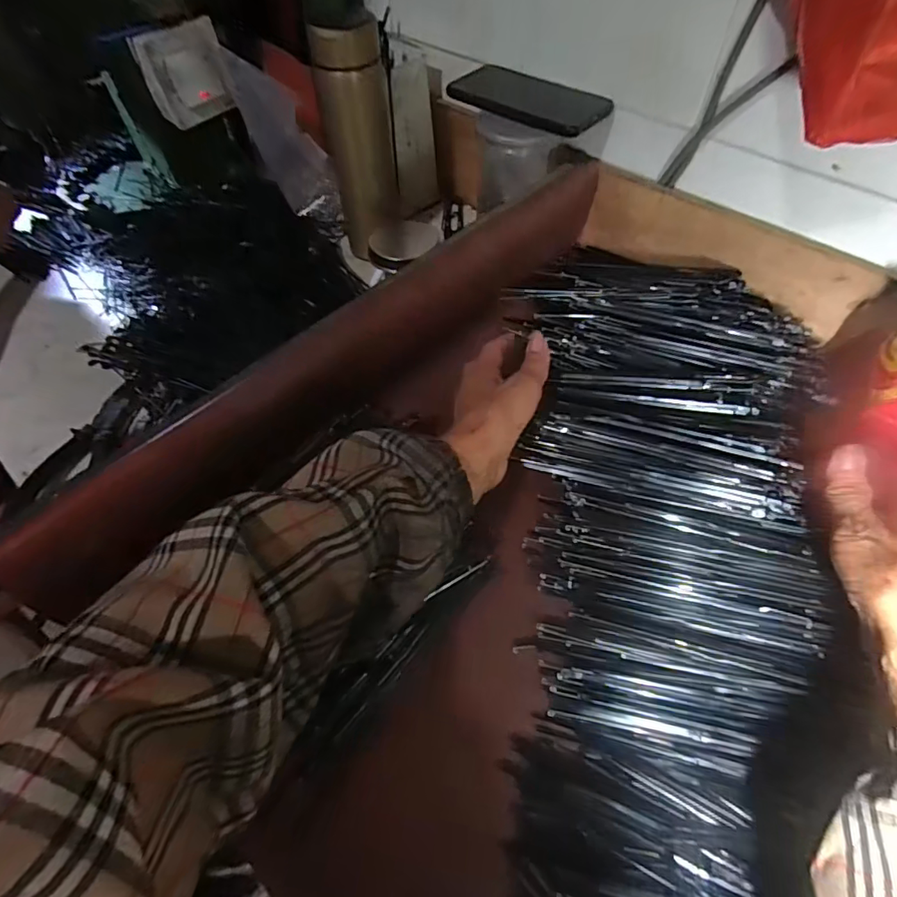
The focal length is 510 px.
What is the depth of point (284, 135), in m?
0.592
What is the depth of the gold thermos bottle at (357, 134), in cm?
54.6
